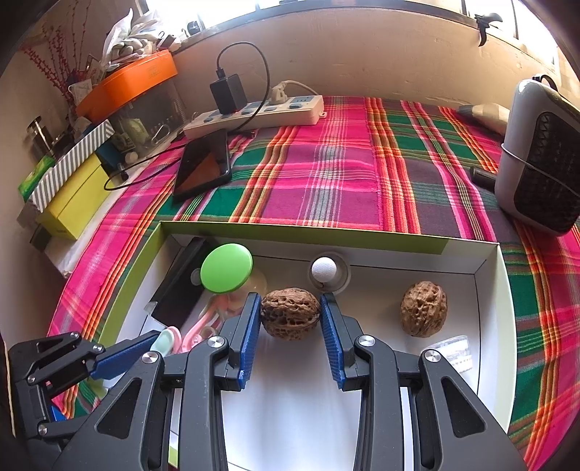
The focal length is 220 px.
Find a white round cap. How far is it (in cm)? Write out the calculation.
Position in the image: (323, 267)
Opposite edges: (314, 279), (333, 260)
Apparent size = sqrt((333 - 314)**2 + (279 - 260)**2) = 27 px
True size ~ 1.3 cm
Distance from the camera = focal length * true size / apparent size = 220 * 1.3 / 27 = 10.6 cm
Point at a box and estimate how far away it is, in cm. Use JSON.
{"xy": [301, 421], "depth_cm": 9.1}
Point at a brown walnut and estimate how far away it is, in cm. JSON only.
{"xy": [290, 311], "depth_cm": 10.6}
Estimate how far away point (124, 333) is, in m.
0.12
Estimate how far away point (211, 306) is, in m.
0.12
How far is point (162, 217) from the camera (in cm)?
22.3
